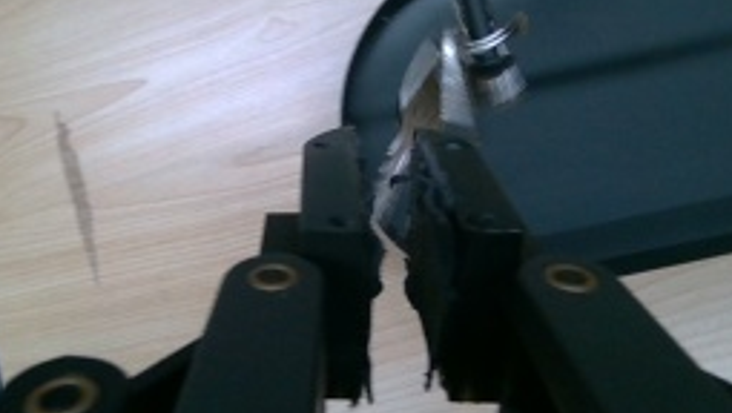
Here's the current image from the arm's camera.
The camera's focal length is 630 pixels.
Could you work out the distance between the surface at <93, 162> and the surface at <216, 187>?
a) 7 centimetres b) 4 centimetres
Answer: a
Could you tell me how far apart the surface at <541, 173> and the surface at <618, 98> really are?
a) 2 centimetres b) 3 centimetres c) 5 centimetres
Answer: c
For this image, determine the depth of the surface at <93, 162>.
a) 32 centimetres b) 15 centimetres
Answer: a
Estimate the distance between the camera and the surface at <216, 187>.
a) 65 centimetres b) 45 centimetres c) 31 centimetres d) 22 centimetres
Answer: c
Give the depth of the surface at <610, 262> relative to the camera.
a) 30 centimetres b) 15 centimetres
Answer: a
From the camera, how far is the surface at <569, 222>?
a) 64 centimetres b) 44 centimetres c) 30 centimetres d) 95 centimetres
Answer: c
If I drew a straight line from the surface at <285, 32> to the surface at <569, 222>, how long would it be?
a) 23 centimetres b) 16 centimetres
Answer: b
